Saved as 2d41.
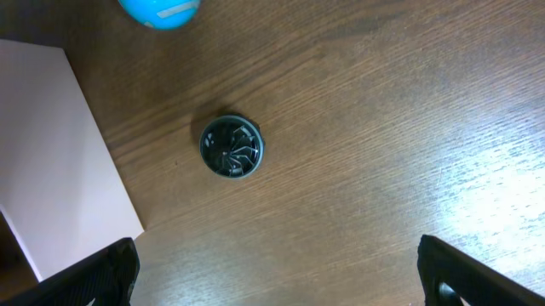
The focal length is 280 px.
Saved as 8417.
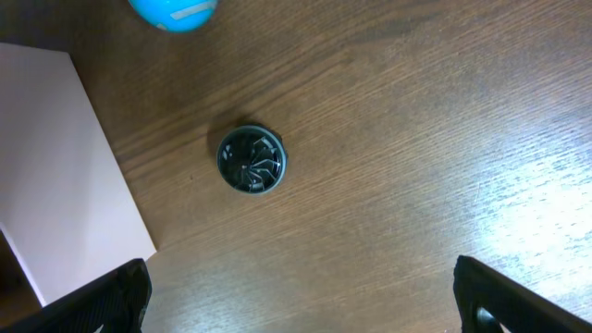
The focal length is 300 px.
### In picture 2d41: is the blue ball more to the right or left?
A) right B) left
B) left

